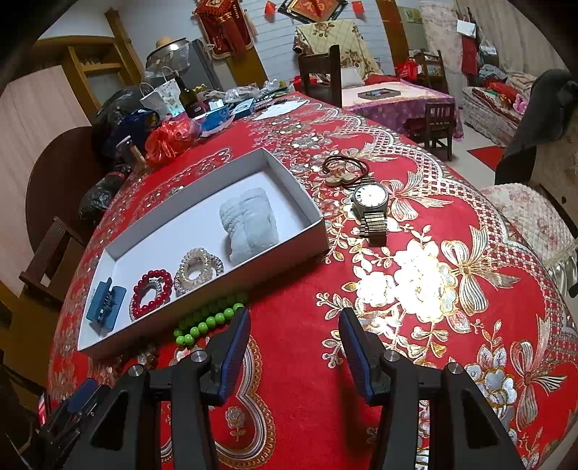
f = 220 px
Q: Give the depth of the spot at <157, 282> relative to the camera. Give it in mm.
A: About 227 millimetres
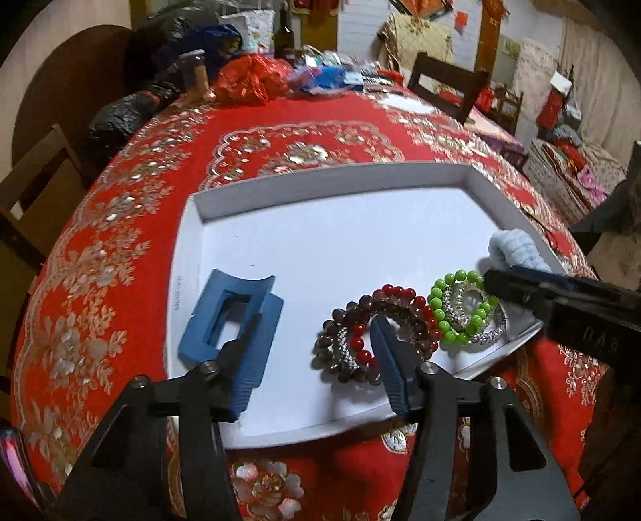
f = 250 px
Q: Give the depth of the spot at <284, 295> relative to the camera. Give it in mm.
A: About 182 millimetres
